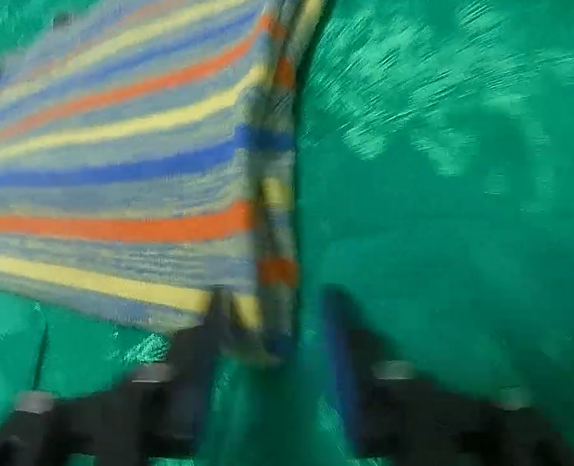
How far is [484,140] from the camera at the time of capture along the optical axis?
0.390 ft

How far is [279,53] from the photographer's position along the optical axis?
15.7 centimetres

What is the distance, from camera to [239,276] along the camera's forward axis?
0.13 meters

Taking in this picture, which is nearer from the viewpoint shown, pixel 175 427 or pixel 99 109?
pixel 175 427

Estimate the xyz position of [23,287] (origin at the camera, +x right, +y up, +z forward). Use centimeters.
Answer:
(-13.1, -3.1, 16.5)

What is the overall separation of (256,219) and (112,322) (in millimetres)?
78

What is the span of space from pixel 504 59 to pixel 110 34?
0.25 metres

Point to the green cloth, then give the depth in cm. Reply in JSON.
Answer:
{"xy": [520, 140], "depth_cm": 11.2}

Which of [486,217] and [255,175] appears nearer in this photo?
[486,217]

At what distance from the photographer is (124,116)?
7.18 inches

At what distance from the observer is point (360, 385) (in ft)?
0.26

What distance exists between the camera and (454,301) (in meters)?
0.10

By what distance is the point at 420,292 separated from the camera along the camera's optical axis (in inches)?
4.35

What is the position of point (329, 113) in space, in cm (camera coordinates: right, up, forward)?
(1.7, 4.7, 15.0)

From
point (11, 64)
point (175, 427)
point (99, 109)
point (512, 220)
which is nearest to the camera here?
point (175, 427)

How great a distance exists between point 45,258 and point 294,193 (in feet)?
0.42

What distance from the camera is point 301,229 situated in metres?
0.14

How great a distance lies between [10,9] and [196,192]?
2.120ft
